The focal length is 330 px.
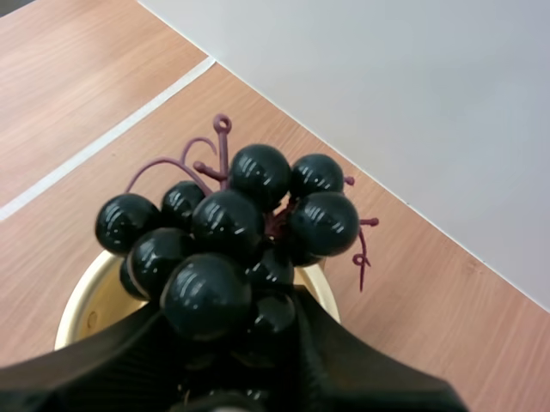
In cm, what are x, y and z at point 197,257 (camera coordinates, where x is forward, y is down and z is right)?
(8.5, 1.2, -2.0)

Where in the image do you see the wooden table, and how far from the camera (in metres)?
[78, 60], 0.368 metres

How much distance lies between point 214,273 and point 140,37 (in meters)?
0.40

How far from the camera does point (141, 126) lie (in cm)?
33.5

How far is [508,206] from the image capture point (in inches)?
10.28

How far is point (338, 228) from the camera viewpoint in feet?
0.31

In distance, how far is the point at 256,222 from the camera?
94 mm

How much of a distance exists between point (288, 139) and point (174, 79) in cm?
14.5

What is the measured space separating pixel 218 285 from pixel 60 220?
276 millimetres

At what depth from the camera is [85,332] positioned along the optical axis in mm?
198

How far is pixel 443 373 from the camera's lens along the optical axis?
256 millimetres

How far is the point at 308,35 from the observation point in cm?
30.2

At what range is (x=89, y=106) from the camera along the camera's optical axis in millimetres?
343

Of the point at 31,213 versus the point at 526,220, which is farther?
the point at 31,213

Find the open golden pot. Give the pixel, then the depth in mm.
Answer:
(85, 301), 200 mm

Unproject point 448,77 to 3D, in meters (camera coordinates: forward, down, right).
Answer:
(0.251, -0.100, 0.130)

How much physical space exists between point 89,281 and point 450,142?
28.2 cm

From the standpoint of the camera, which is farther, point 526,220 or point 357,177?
point 357,177
